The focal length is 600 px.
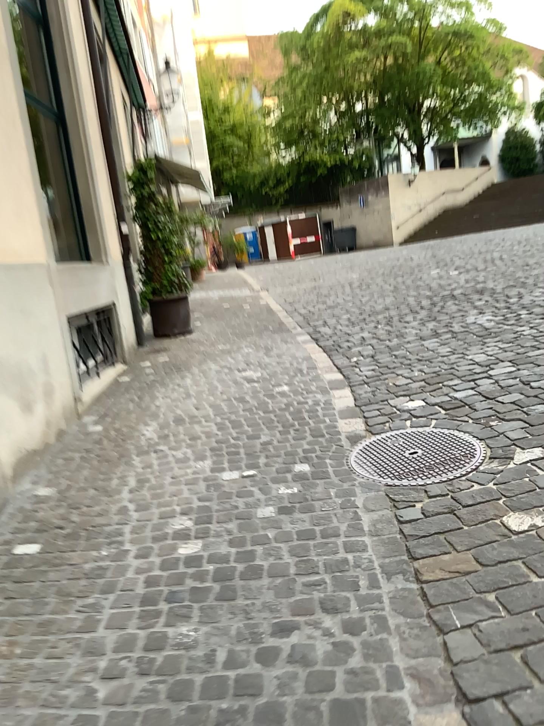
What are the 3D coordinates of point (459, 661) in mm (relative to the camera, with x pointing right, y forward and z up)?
(557, 1811, -898)

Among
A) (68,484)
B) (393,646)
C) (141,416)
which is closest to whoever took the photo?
(393,646)

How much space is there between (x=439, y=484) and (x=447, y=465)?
228mm

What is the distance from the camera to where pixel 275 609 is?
7.00 feet

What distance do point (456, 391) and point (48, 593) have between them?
2.80 metres

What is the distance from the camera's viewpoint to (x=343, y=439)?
11.9 ft

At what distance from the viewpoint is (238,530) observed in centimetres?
268

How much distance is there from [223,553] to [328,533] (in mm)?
453

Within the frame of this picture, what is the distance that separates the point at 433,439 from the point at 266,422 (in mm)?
1128

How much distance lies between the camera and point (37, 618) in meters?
2.24

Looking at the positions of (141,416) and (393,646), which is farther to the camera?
(141,416)

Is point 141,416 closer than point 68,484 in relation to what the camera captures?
No

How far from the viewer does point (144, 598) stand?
7.46 ft

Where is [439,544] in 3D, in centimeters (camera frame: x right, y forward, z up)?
(66, 241, -73)

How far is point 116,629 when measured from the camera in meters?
2.13

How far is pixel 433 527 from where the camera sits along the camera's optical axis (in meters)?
2.53

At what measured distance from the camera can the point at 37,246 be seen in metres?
3.97

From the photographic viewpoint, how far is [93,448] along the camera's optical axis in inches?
152

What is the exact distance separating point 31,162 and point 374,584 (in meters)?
3.43

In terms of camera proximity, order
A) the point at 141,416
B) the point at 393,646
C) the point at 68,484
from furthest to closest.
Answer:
1. the point at 141,416
2. the point at 68,484
3. the point at 393,646

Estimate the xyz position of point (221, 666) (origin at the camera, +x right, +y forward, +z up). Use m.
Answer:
(-0.16, 1.90, -0.96)

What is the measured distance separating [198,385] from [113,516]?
83.9 inches
